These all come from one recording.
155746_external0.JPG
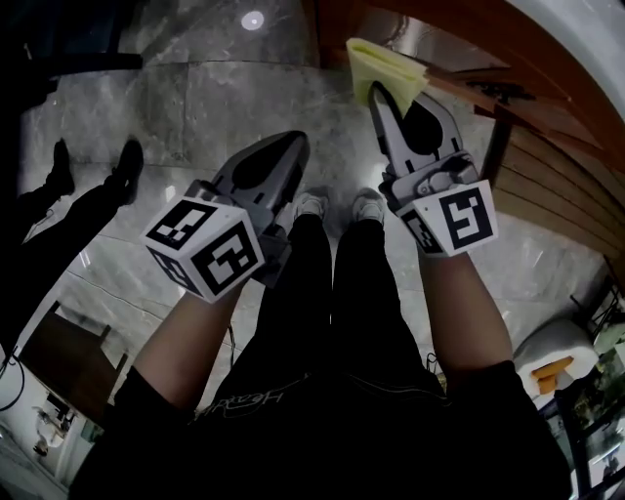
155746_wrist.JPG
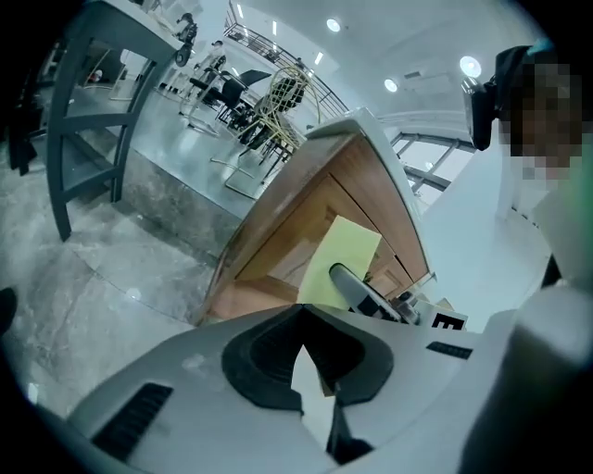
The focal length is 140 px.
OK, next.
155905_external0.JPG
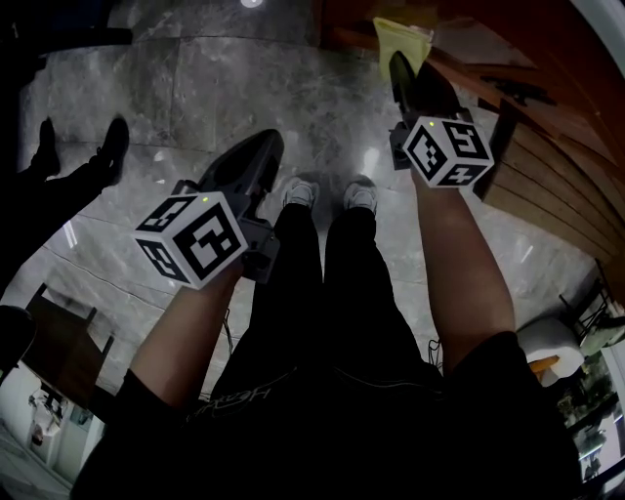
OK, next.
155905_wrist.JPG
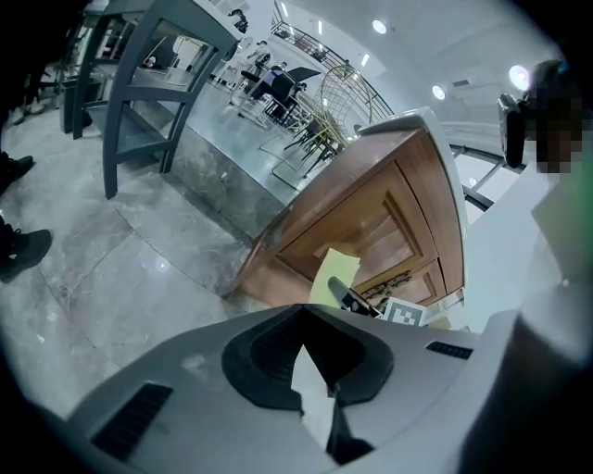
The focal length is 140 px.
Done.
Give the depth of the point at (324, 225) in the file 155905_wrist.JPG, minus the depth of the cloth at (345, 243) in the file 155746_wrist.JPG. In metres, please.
0.070 meters
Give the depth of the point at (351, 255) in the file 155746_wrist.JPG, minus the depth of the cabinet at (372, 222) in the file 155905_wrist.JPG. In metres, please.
-0.059 meters
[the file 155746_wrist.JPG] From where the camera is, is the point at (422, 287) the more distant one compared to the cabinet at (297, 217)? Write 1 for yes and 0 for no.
1
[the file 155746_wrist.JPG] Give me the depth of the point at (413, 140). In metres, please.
3.619 meters
